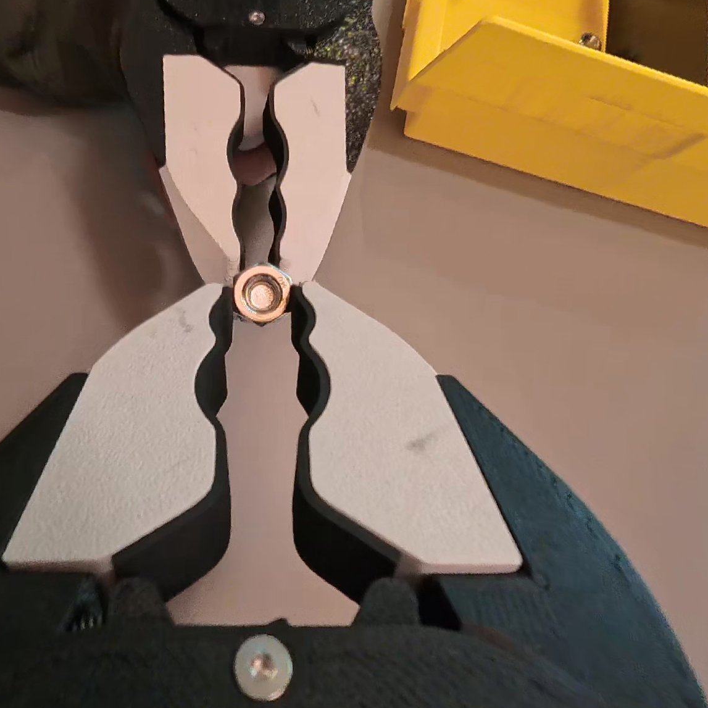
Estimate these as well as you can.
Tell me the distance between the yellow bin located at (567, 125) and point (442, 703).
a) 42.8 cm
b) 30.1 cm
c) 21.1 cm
b
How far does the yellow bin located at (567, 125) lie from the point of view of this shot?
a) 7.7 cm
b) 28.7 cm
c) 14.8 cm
b
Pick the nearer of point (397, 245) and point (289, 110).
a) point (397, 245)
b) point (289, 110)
b
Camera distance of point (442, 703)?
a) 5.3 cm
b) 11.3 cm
a
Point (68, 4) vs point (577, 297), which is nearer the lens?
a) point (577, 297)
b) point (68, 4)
b
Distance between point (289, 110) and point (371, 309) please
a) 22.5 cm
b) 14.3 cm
b
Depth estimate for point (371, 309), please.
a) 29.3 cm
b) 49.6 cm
a
